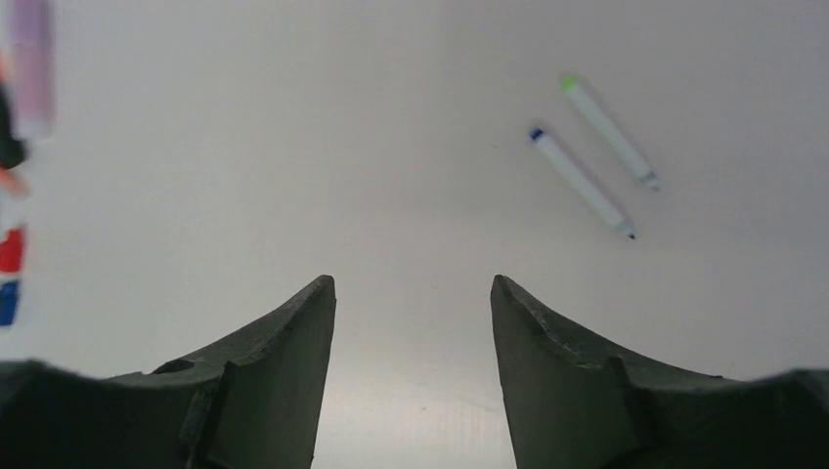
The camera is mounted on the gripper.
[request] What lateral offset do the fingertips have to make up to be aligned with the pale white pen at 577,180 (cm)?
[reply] From here, 9.3 cm right.
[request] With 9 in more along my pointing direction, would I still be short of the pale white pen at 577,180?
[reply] no
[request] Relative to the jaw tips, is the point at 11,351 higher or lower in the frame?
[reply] In the frame, the point at 11,351 appears lower than the jaw tips.
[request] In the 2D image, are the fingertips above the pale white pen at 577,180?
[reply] No.
